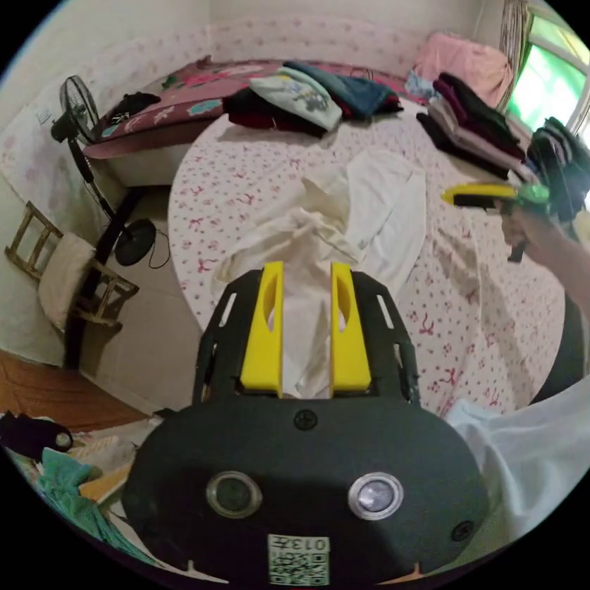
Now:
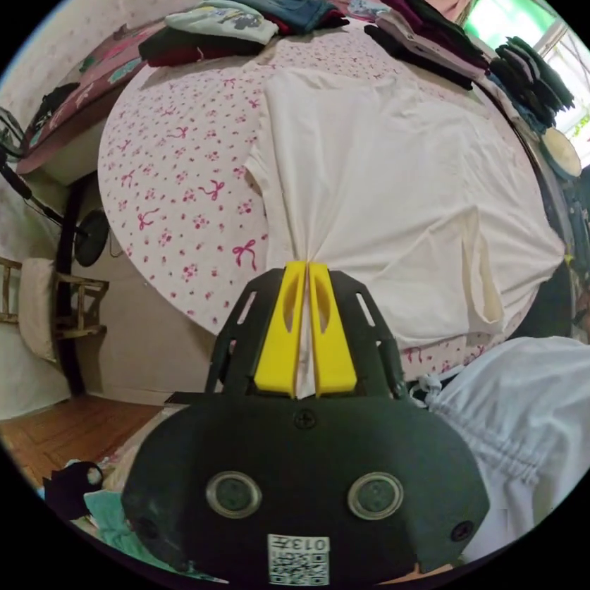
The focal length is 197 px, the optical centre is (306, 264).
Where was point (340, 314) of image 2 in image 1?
moved
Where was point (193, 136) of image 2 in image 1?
[257, 206]
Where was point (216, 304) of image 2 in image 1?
hidden
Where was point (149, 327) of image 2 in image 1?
[164, 342]
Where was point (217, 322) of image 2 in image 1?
hidden
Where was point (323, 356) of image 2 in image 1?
moved
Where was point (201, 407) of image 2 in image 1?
on the gripper
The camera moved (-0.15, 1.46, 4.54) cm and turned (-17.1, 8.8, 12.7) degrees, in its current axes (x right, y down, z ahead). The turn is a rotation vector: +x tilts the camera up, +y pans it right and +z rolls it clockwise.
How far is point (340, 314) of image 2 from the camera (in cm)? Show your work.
Match in image 1: it moved, so can't triangulate
Estimated depth ≈ 8.4 cm
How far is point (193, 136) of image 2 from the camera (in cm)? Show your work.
Match in image 1: (257, 206)
Lens distortion: too large to triangulate
Estimated depth ≈ 19.1 cm
